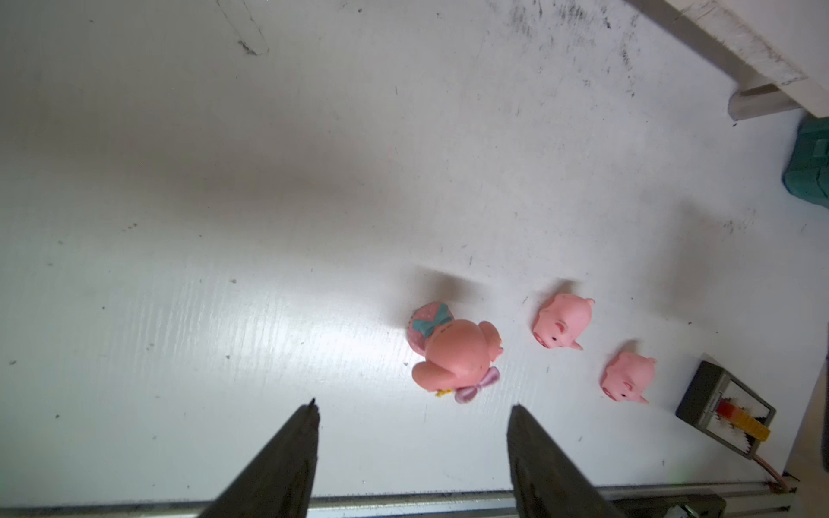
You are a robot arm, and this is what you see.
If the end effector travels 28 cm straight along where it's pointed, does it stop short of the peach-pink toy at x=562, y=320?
No.
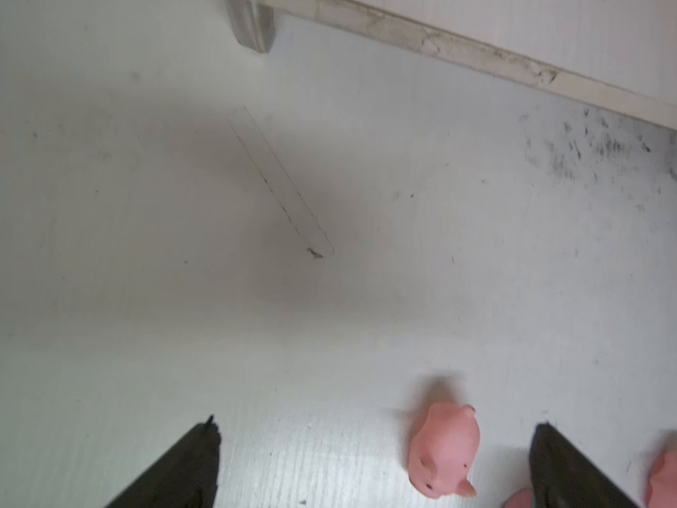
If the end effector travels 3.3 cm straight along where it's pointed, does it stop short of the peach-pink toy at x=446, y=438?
Yes.
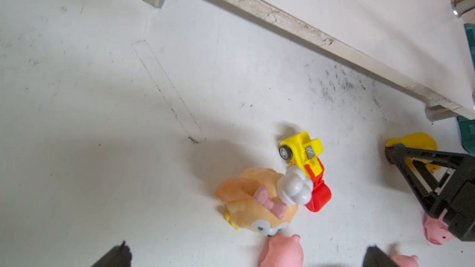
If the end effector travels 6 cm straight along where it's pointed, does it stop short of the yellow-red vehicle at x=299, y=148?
Yes.
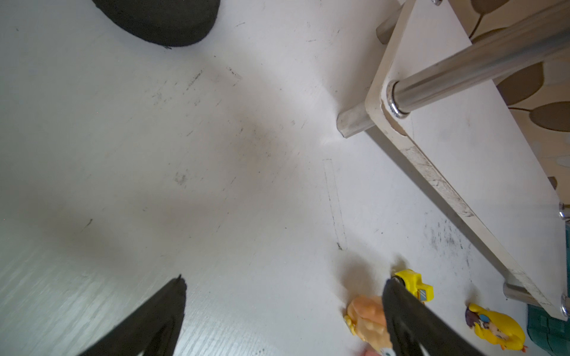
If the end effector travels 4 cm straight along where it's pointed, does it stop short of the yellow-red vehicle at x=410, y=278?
Yes.
